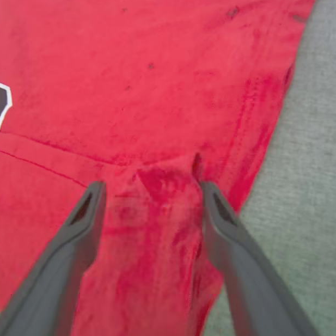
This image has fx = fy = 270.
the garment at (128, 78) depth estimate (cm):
16
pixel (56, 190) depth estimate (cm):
13
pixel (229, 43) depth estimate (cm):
16
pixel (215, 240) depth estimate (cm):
9
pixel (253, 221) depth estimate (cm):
12
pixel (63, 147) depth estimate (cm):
15
